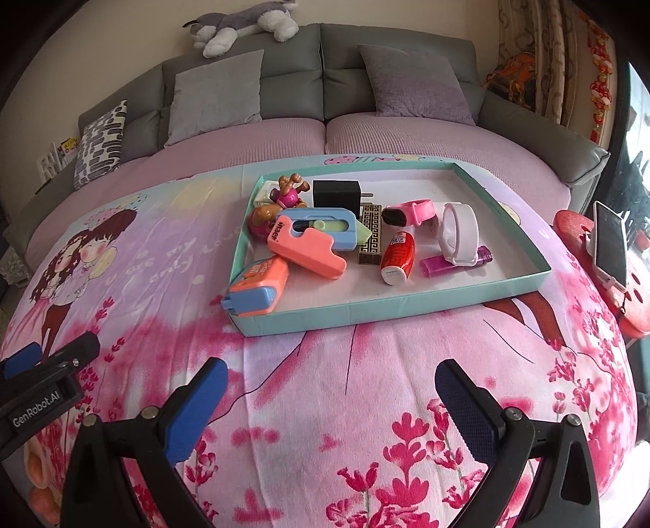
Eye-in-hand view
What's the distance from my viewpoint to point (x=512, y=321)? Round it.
Approximately 17 cm.
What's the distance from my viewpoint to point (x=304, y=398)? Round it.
Approximately 15 cm.
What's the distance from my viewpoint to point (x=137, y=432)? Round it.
Approximately 5 cm.
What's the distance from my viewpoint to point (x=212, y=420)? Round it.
Approximately 14 cm.
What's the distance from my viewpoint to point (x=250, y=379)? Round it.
Approximately 16 cm.
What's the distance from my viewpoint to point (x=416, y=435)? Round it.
Approximately 13 cm.
